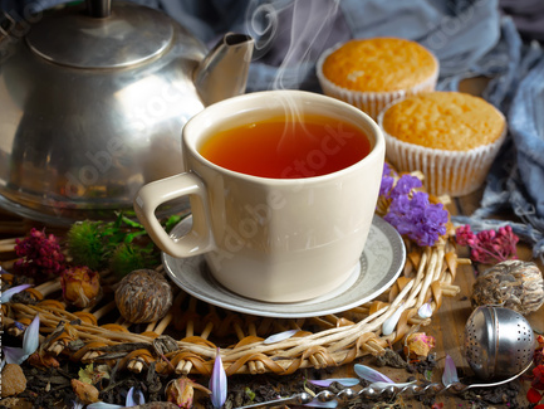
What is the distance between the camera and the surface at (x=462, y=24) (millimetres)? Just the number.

721

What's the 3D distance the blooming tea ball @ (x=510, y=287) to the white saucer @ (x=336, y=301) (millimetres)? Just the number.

81

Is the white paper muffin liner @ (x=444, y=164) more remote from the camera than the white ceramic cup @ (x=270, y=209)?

yes

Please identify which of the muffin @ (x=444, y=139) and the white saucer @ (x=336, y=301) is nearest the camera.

white saucer

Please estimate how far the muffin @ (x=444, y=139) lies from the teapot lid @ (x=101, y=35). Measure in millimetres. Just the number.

201

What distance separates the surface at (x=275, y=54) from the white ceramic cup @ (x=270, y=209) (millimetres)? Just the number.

298

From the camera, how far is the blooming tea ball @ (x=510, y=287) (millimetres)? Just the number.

468

